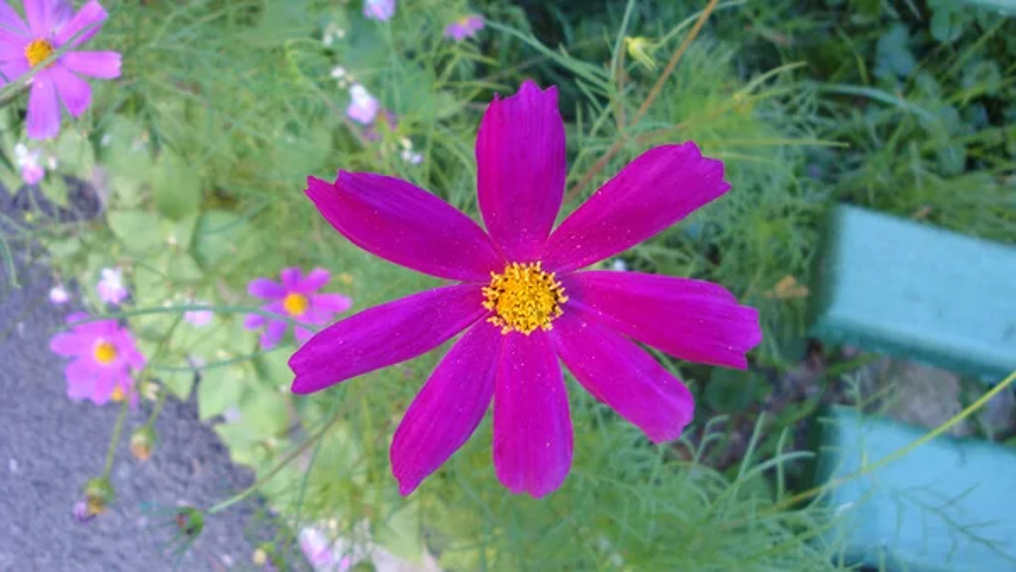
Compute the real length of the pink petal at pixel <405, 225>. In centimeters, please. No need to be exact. roughly 4 cm
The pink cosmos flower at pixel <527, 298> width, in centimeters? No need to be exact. roughly 8 cm
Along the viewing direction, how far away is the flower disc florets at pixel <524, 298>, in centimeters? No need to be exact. roughly 23 cm
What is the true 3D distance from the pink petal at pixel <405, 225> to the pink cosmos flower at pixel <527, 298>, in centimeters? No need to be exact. roughly 3 cm
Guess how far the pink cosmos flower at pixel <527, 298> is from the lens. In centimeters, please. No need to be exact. roughly 23 cm
